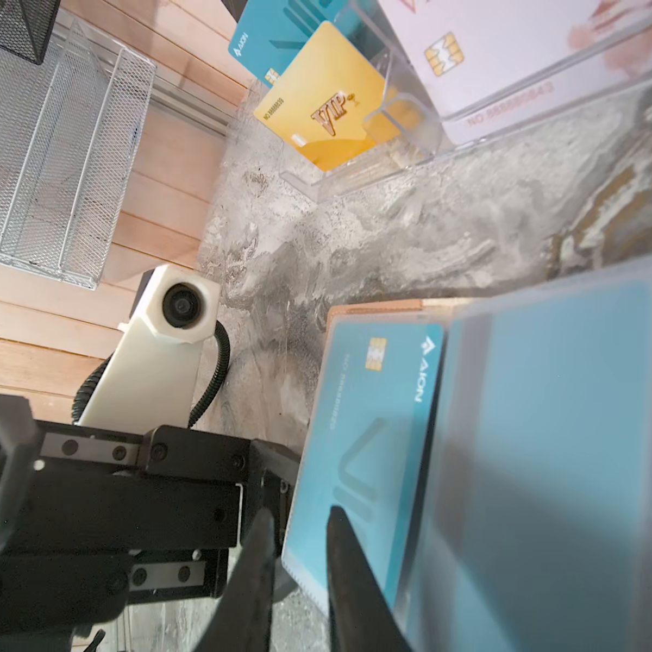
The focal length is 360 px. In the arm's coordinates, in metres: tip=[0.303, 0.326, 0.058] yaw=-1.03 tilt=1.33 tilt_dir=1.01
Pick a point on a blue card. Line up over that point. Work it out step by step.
Blue card: at (369, 428)
Going straight down, the gripper lands at: (294, 527)
Error right in the image ≈ 0.001 m
Error up in the image ≈ 0.029 m
Image right, in the arm's axes = (cos(yaw), sin(yaw)) = (cos(-1.03), sin(-1.03)) = (0.515, -0.857)
Image up, in the arm's axes = (-sin(yaw), cos(yaw)) = (0.857, 0.515)
Move = error right · image right + error up · image up = 0.001 · (0.515, -0.857) + 0.029 · (0.857, 0.515) = (0.025, 0.014) m
Goal = tip + move = (0.303, 0.326) + (0.025, 0.014) = (0.328, 0.340) m
Length of the move = √(0.025² + 0.014²) = 0.029 m
Lined up before moving (within 0.02 m)? 0.029 ≥ 0.02, so no
